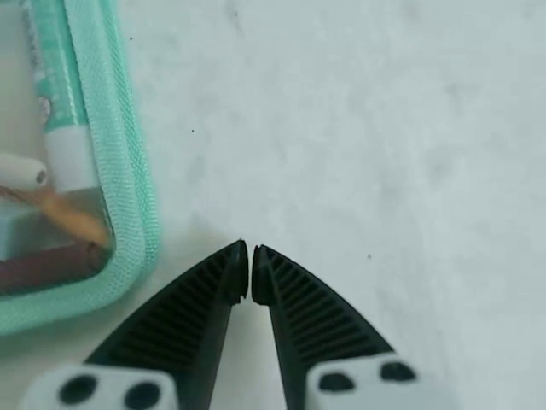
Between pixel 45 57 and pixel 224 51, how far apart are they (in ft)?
0.224

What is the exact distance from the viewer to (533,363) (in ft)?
0.531

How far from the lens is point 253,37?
16.8 centimetres

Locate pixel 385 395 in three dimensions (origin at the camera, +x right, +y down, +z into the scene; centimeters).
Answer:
(1.9, 3.6, 7.3)

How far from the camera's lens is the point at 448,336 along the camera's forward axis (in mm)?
160

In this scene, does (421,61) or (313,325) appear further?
(421,61)

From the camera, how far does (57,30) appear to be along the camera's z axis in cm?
13.2

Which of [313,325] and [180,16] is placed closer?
[313,325]

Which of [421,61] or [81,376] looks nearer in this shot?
[81,376]

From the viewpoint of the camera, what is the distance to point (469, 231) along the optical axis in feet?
0.543

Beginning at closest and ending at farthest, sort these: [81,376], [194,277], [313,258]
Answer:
[81,376] → [194,277] → [313,258]

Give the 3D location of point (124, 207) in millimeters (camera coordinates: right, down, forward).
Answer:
(-55, 1, 134)

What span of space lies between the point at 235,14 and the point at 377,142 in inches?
3.28

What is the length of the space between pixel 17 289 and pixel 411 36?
188 mm

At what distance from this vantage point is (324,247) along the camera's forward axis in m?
0.162

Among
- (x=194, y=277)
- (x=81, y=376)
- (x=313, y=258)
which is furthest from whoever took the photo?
(x=313, y=258)

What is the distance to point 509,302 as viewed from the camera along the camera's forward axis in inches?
6.42

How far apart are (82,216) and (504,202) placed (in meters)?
0.171

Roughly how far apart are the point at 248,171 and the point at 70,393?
10.6 centimetres

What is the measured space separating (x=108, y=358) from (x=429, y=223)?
0.431ft

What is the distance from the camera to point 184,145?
16.2 cm

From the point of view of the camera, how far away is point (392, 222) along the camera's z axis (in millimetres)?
164

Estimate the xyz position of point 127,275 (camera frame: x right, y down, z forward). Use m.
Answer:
(-0.054, 0.024, 0.135)
